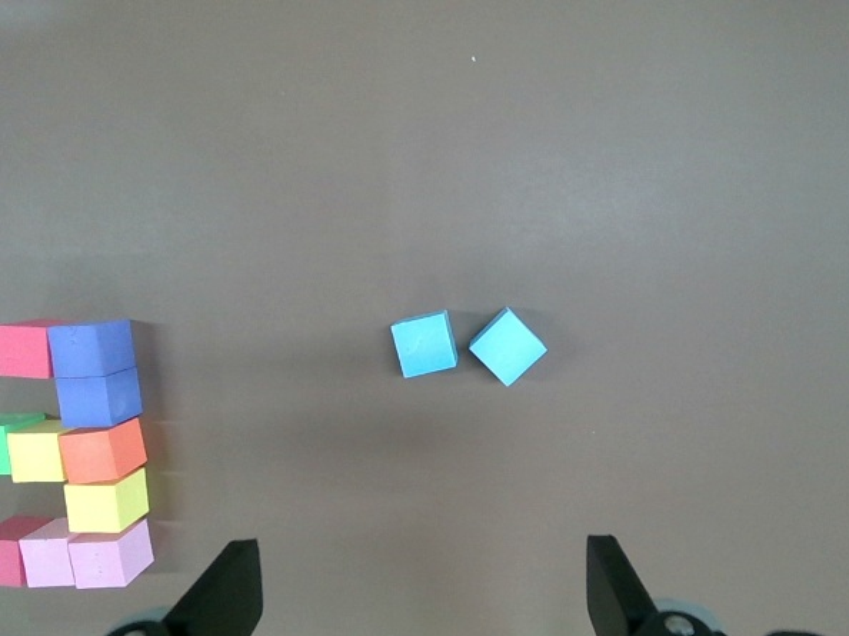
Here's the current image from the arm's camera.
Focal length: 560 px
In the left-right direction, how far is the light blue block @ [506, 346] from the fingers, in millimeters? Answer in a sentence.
Lining my fingers up with the light blue block @ [506, 346] takes a sideways move of 65 mm right.

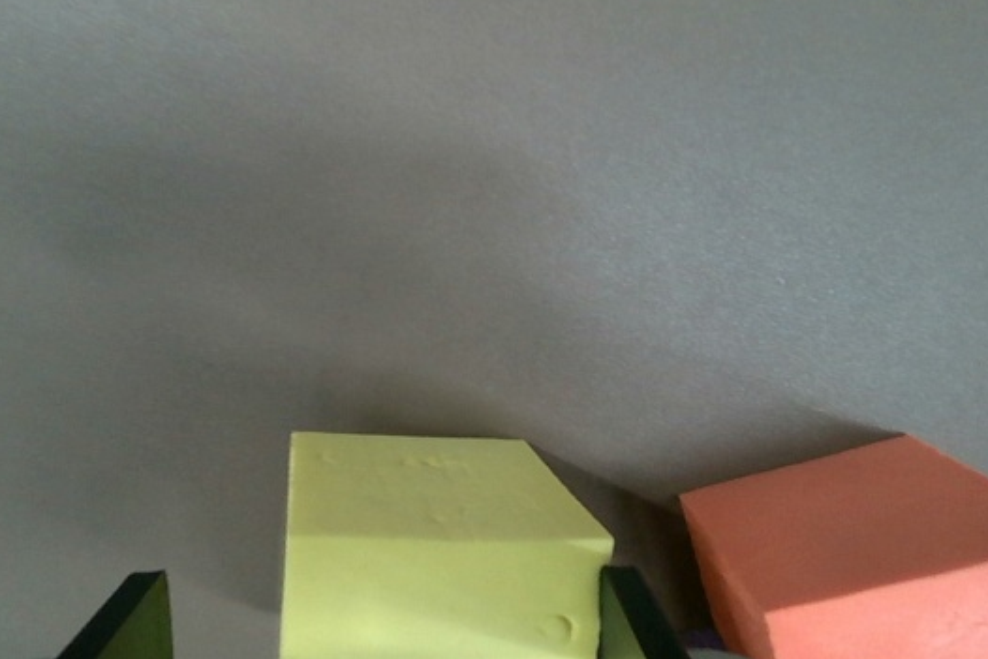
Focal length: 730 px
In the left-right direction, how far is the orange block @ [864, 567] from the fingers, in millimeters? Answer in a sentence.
Lining my fingers up with the orange block @ [864, 567] takes a sideways move of 98 mm right.

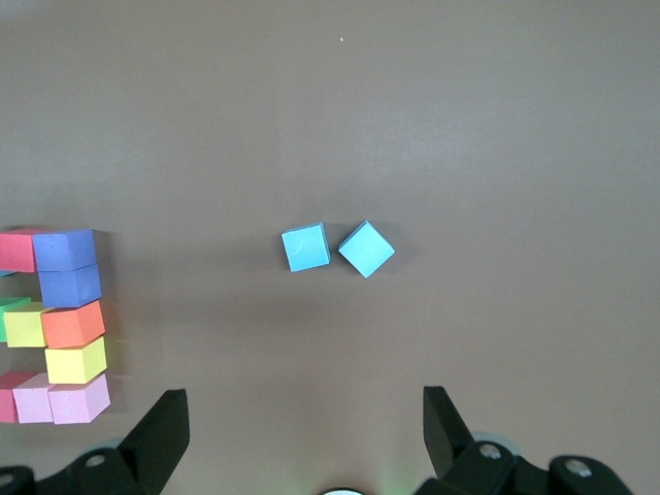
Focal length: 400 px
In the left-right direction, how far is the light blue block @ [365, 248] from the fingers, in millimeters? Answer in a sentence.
Lining my fingers up with the light blue block @ [365, 248] takes a sideways move of 64 mm right.

